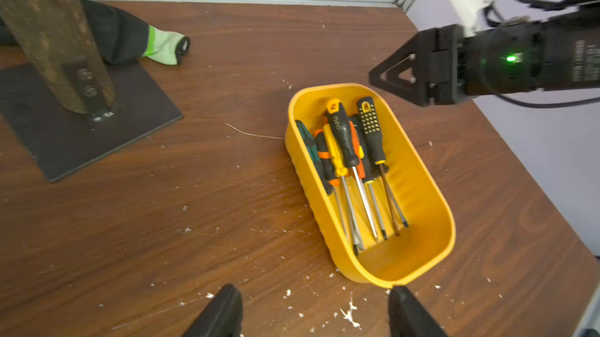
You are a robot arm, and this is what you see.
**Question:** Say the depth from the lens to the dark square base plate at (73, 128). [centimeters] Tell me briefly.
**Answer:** It's about 28.1cm away.

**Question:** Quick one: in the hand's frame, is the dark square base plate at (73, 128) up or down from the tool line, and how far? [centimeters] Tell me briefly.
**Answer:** Move the gripper 2.6cm down.

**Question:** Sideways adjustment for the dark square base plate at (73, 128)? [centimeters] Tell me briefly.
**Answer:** 25.9cm to the left.

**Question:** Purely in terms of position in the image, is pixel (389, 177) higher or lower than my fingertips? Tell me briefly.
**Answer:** Pixel (389, 177) is higher in the image.

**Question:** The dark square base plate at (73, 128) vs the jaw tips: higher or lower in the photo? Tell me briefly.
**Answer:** The dark square base plate at (73, 128) is higher in the photo.

